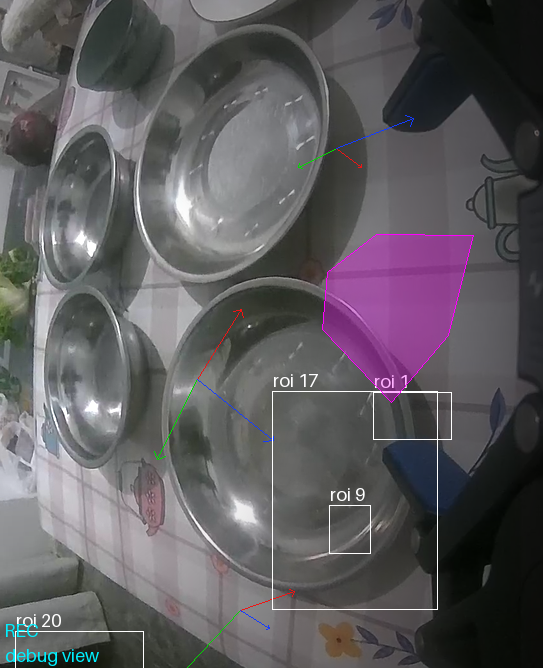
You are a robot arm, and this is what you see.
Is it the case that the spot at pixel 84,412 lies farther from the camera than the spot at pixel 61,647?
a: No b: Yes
a: No

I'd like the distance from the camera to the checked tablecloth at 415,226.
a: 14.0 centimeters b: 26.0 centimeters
b: 26.0 centimeters

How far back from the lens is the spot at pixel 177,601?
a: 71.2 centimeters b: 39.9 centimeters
b: 39.9 centimeters

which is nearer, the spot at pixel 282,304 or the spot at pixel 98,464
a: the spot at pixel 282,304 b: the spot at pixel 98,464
a: the spot at pixel 282,304

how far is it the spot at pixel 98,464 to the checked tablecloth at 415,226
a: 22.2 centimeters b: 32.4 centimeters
b: 32.4 centimeters

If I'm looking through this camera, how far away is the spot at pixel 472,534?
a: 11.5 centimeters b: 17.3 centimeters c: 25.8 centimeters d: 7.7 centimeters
d: 7.7 centimeters

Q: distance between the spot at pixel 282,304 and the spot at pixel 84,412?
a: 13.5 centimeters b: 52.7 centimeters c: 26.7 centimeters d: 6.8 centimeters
c: 26.7 centimeters

